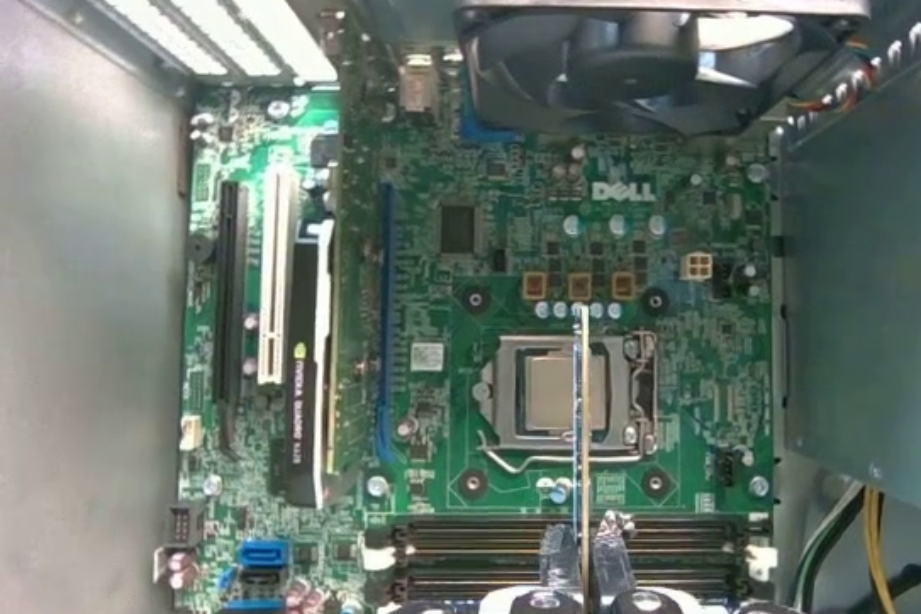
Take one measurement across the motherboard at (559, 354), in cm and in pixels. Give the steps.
Actual size ≈ 24.4 cm
Edges: (186, 359), (771, 352)
Size in the image = √((771 - 186)² + (359 - 352)²) = 585 px
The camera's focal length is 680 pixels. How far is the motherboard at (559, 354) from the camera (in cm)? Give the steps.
Depth = focal length · actual size / size in the image = 680 · 24.4 / 585 = 28.4 cm
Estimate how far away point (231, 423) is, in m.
0.27
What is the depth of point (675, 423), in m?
0.28
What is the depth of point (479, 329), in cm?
28.0
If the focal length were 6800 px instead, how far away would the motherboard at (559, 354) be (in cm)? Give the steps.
Depth = focal length · actual size / size in the image = 6800 · 24.4 / 585 = 283.6 cm
